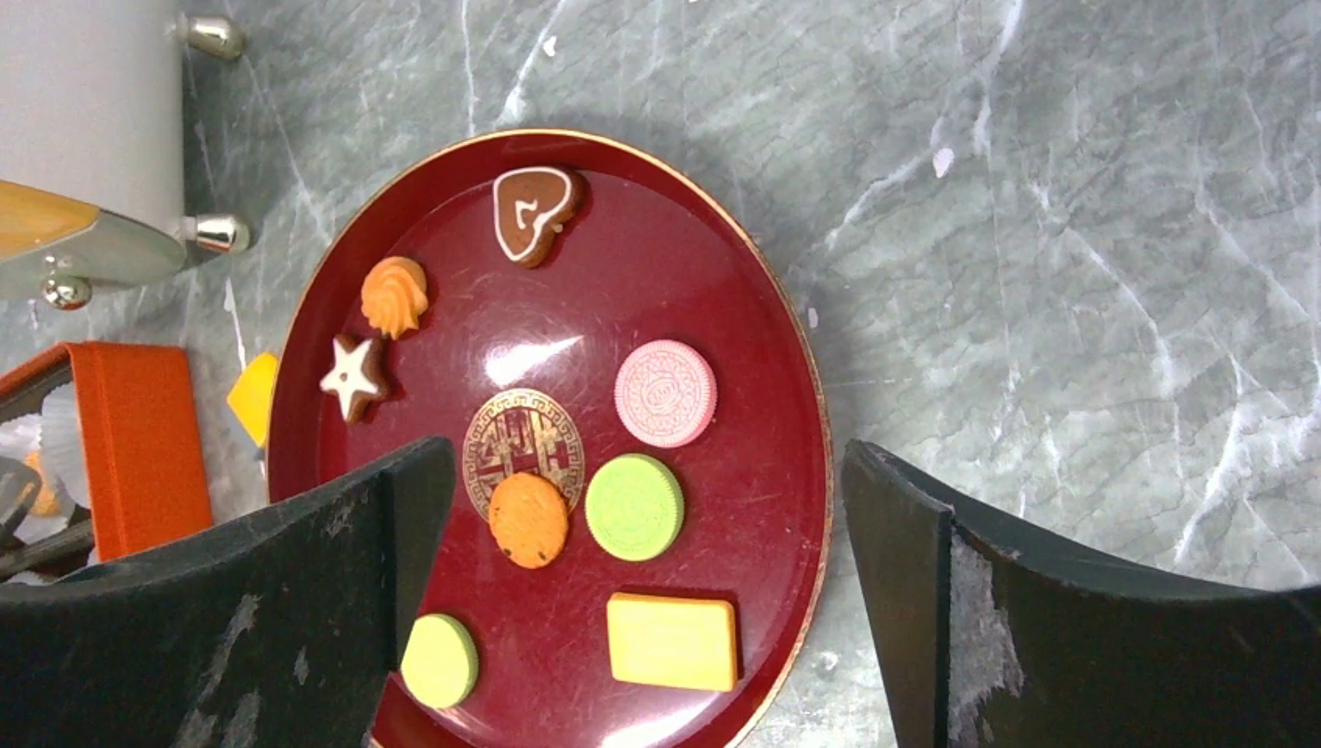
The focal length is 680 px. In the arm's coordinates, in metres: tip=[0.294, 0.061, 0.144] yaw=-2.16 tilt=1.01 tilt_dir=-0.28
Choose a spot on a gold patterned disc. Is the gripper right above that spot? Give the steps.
Gold patterned disc: pixel (514, 438)
Spot straight below the gripper: (801, 439)
Gap right in the image: about -0.139 m
Gap up in the image: about -0.001 m
Image right, in the arm's axes = (cos(yaw), sin(yaw)) = (cos(-2.16), sin(-2.16)) = (-0.556, -0.831)
Image up, in the arm's axes = (-sin(yaw), cos(yaw)) = (0.831, -0.556)
Move = gap right * image right + gap up * image up = -0.139 * (-0.556, -0.831) + (-0.001) * (0.831, -0.556) = (0.076, 0.116) m
Goal = tip + move = (0.294, 0.061) + (0.076, 0.116) = (0.370, 0.177) m
Length of the move = sqrt(0.076^2 + 0.116^2) = 0.139 m
Lined up (within 0.02 m)? 0.139 >= 0.02, so no
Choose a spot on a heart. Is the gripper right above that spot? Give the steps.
Heart: pixel (535, 211)
Spot straight below the gripper: (801, 439)
Gap right in the image: about -0.120 m
Gap up in the image: about 0.104 m
Image right, in the arm's axes = (cos(yaw), sin(yaw)) = (cos(-2.16), sin(-2.16)) = (-0.556, -0.831)
Image up, in the arm's axes = (-sin(yaw), cos(yaw)) = (0.831, -0.556)
Move = gap right * image right + gap up * image up = -0.120 * (-0.556, -0.831) + 0.104 * (0.831, -0.556) = (0.153, 0.042) m
Goal = tip + move = (0.294, 0.061) + (0.153, 0.042) = (0.447, 0.103) m
Length of the move = sqrt(0.153^2 + 0.042^2) = 0.159 m
Lined up (within 0.02 m)? 0.159 >= 0.02, so no
